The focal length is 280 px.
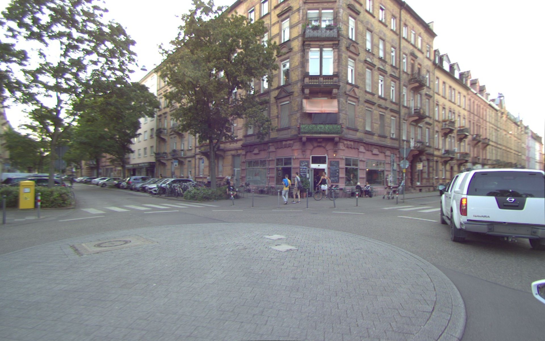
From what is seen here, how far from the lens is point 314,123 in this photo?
2070 cm

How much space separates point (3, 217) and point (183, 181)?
684 inches

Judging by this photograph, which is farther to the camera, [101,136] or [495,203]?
[101,136]

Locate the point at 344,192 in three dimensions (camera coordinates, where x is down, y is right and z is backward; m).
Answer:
(1.48, 5.43, -21.68)

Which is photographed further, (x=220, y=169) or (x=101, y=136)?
(x=101, y=136)

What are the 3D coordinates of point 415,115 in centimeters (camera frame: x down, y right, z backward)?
(-579, 1481, -2939)

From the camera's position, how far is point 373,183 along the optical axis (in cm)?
2529

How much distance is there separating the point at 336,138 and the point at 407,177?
13.7 metres

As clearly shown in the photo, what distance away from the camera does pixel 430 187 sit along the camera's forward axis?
1351 inches

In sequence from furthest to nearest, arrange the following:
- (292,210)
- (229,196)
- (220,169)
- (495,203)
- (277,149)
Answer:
(220,169) > (277,149) > (229,196) > (292,210) > (495,203)

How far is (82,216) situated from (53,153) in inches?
276

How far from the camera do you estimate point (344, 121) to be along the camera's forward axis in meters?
22.0

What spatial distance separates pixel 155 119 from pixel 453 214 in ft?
156

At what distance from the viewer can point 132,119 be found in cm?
3687

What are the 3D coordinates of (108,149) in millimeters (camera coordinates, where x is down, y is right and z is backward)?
(-2880, -21506, -36243)

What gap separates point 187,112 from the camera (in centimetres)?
2183

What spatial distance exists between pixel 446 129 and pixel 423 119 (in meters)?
6.92

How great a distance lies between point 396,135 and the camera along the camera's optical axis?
93.5 feet

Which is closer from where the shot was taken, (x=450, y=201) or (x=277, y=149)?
(x=450, y=201)

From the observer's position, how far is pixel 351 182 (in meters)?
22.8

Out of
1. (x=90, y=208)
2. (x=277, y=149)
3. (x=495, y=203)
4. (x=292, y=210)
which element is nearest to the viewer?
(x=495, y=203)

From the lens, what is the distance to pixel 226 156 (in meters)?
29.7

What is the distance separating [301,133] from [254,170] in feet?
23.5
